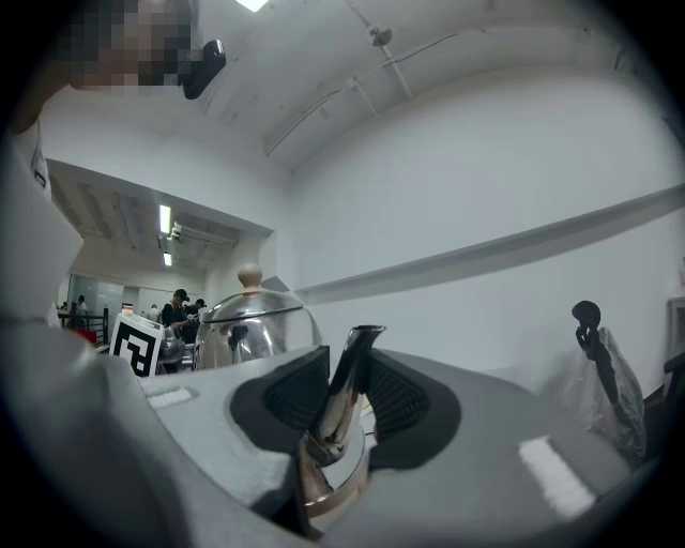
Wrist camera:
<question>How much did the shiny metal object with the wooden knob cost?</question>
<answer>Can't tell from the photo</answer>
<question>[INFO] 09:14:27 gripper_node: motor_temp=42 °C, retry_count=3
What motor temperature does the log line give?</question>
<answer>The log line gives a motor temperature of 42 °C.</answer>
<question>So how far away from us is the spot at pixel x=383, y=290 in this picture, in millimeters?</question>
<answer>1102 millimetres</answer>
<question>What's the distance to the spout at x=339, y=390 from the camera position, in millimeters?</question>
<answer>100 millimetres</answer>
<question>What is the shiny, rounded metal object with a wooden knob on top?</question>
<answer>A metal kettle</answer>
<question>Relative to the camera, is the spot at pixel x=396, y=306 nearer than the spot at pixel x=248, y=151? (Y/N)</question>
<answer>Y</answer>
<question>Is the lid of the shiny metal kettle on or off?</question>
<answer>The lid is on the kettle.</answer>
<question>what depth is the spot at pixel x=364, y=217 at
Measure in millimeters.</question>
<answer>1100 millimetres</answer>
